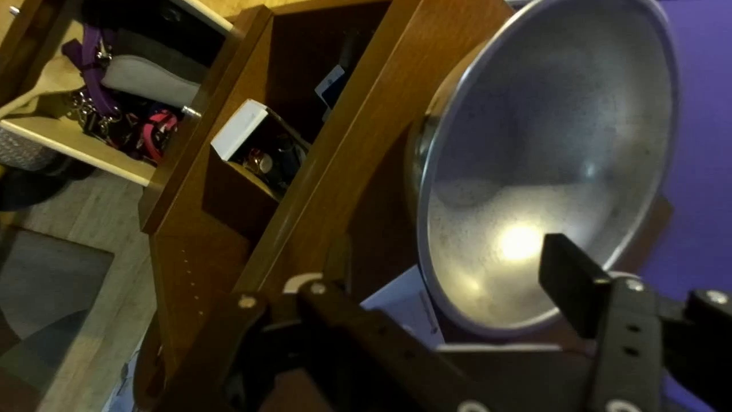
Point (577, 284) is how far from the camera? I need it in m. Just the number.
0.136

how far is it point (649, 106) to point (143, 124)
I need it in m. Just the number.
0.769

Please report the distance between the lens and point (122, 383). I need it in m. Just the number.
1.375

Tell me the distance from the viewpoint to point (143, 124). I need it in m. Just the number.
0.755

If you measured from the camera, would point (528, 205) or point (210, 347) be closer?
point (210, 347)

